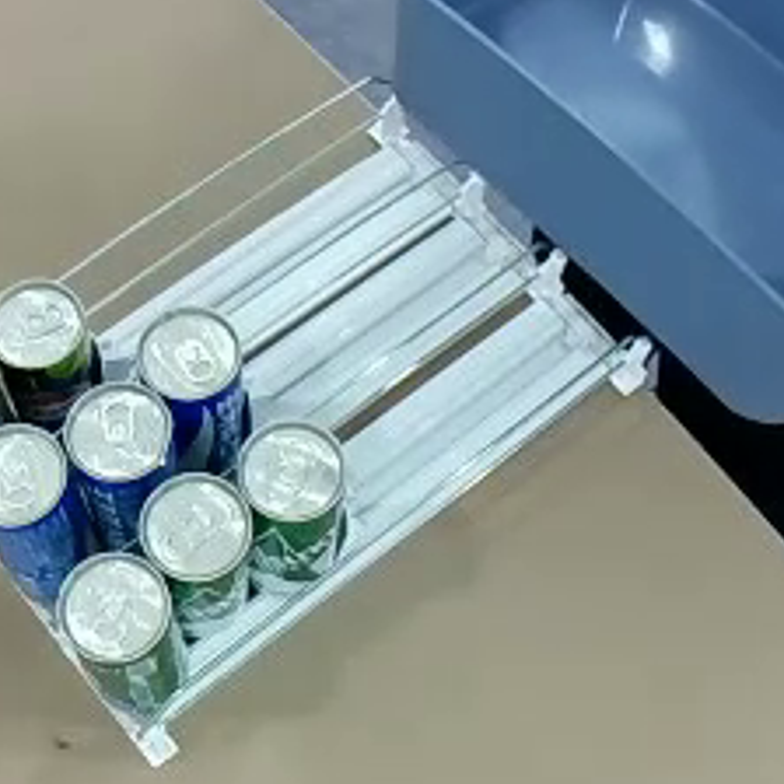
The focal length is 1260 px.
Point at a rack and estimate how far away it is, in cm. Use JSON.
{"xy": [400, 323], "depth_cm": 76.4}
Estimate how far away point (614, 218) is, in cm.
54.0
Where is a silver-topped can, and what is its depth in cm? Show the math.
Position in the image: (197, 516)
Edges: (164, 568), (251, 525)
Span in pixels = √((251 - 164)² + (568 - 525)²) = 97 px
True span ≈ 4.5 cm
Distance from the camera = focal length × true span / span in pixels = 1260 × 4.5 / 97 = 58.5 cm
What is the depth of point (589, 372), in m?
0.756
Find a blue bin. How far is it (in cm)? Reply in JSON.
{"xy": [698, 92], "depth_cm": 62.0}
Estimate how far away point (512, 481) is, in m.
0.739
